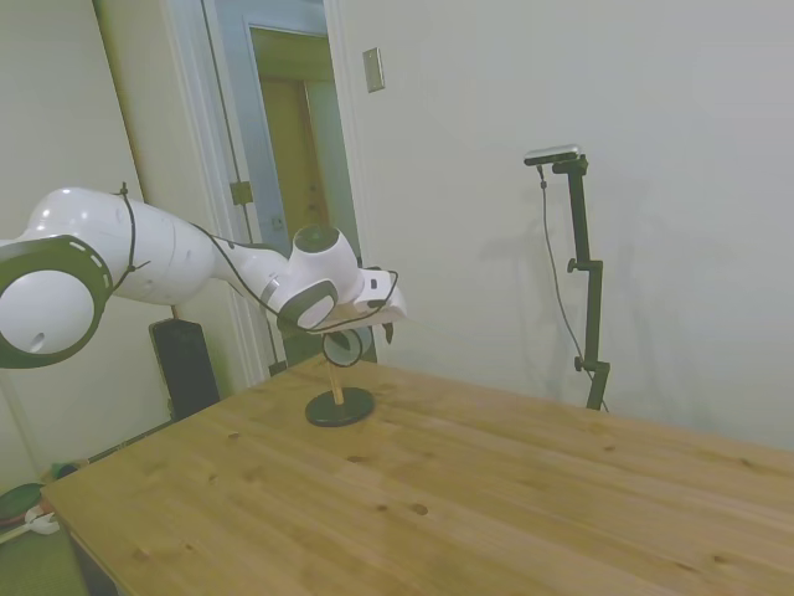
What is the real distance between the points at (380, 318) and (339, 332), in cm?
9.7
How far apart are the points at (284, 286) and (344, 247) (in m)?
0.109
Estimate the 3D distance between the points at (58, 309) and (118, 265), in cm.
11.1
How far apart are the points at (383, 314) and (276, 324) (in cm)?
22.8
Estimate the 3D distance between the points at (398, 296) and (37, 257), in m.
0.579
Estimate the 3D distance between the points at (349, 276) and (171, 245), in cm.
30.6
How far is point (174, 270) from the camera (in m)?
0.537
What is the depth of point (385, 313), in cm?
90.6
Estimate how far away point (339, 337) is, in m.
0.976
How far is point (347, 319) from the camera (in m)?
0.914
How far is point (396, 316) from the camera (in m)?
0.915
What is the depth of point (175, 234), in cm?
54.6
